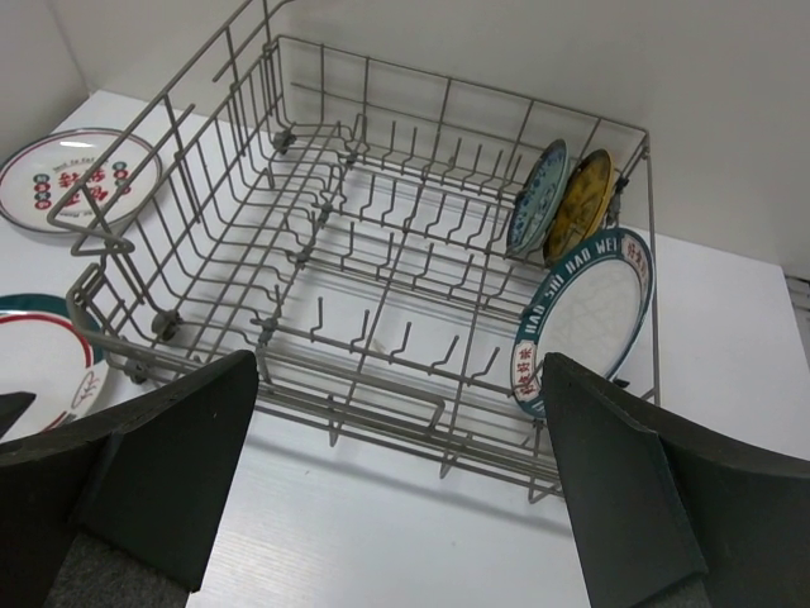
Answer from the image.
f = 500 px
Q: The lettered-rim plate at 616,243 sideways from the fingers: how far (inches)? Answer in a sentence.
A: I need to move sideways to line up with the lettered-rim plate at 616,243, and the move is 7.8 inches to the right.
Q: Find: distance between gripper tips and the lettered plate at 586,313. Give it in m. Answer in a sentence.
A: Right now, the lettered plate at 586,313 is 0.395 meters from the gripper tips.
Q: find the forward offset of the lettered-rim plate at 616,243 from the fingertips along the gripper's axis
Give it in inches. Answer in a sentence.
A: Along the gripper's pointing direction, the lettered-rim plate at 616,243 lies ahead of the fingertips by 10.6 inches.
